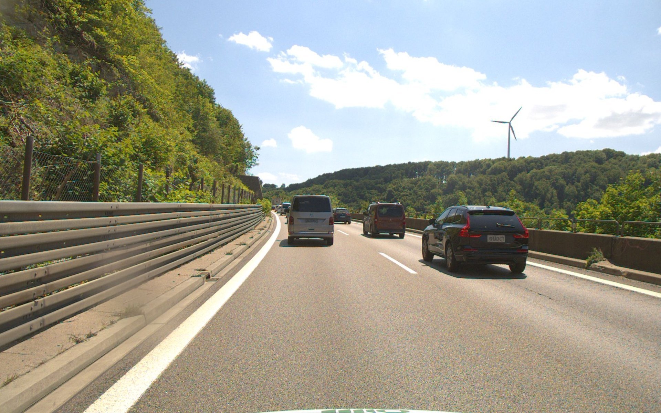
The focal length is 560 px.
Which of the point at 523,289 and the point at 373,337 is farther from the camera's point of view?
the point at 523,289

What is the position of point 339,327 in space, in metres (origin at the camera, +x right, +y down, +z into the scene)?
(0.05, 1.54, 7.23)

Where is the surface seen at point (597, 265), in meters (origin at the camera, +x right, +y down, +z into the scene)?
(6.75, 1.54, 14.34)

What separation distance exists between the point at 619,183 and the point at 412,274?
54.8 ft

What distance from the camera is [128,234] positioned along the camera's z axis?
28.8ft

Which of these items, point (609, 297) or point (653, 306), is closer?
point (653, 306)

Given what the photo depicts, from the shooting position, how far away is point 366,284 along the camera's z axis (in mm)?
11162

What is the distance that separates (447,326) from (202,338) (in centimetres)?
311

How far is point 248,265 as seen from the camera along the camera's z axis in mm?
14481

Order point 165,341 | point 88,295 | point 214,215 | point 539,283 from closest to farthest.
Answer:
point 165,341, point 88,295, point 539,283, point 214,215

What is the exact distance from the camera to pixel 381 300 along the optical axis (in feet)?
29.9

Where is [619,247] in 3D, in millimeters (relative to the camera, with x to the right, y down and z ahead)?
(7401, 1106, 14510)

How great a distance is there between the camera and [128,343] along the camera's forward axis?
6.18 metres

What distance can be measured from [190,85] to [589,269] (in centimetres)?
7193

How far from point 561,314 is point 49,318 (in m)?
6.86

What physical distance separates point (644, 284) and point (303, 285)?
717 cm

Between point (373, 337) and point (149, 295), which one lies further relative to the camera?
point (149, 295)

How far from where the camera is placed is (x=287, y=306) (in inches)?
331

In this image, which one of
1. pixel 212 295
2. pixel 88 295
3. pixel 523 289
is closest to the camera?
pixel 88 295

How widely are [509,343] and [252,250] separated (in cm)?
1380

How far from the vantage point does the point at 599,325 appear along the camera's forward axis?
754cm

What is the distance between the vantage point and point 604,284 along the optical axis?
11.7m

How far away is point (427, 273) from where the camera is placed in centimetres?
1328
